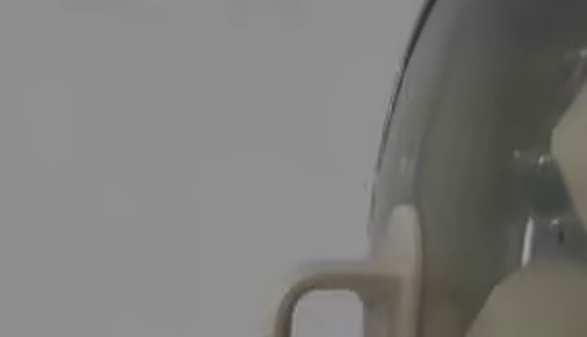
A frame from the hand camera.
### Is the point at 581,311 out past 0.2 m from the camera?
Yes.

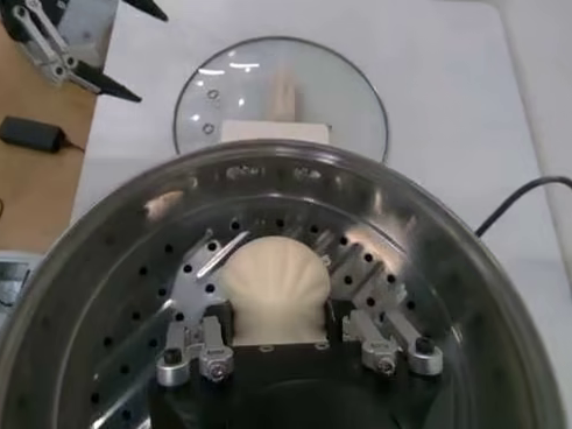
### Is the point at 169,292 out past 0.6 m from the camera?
No.

